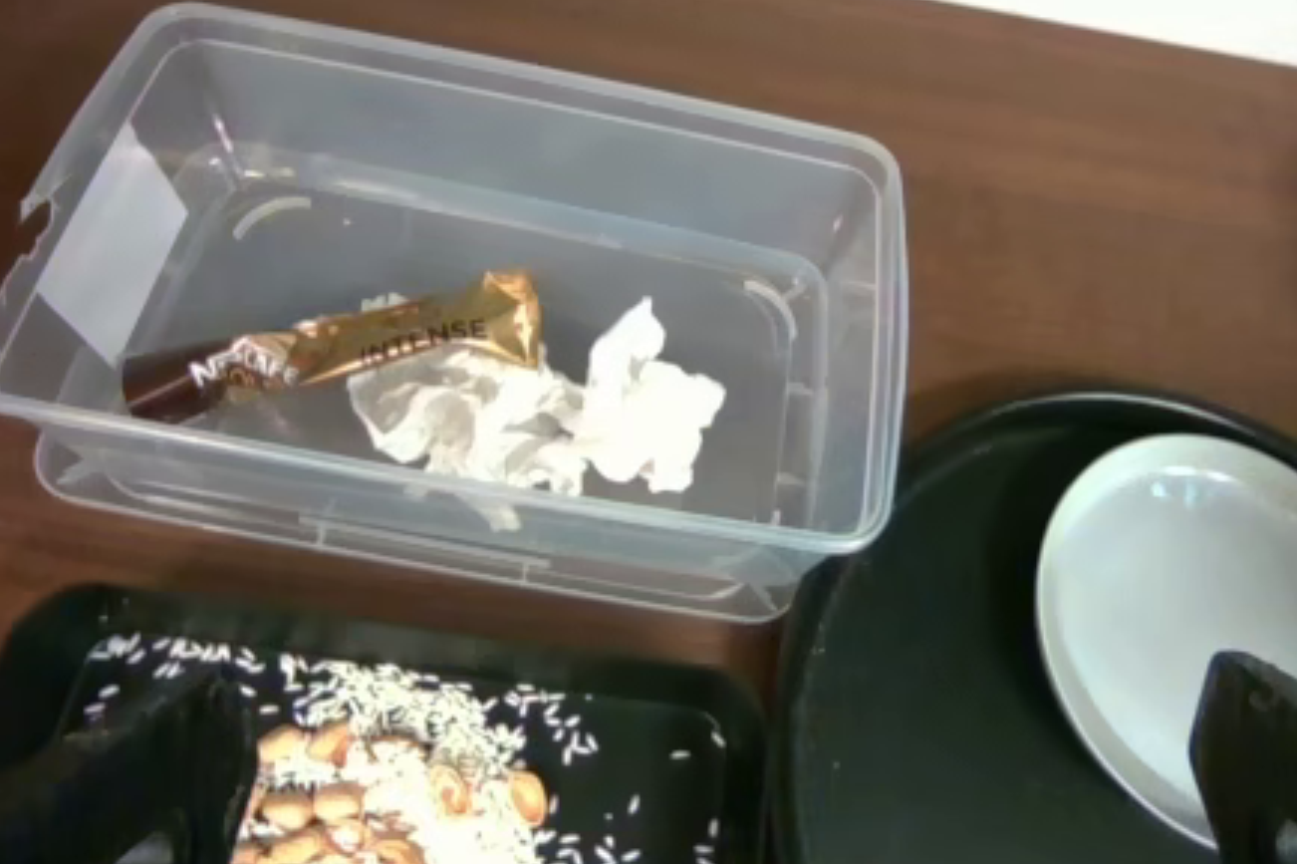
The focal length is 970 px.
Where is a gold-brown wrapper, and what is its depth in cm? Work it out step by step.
Location: (485, 318)
Edge pixels: (125, 378), (538, 315)
Apparent size = √((538 − 125)² + (378 − 315)²) = 418 px
Actual size ≈ 16.4 cm
Depth = focal length × actual size / apparent size = 970 × 16.4 / 418 = 38.1 cm
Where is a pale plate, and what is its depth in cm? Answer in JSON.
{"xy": [1202, 554], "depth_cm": 46.4}
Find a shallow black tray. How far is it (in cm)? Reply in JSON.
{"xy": [945, 796], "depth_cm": 39.7}
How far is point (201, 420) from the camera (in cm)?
40.6
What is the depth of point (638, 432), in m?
0.410
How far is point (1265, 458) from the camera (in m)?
0.477
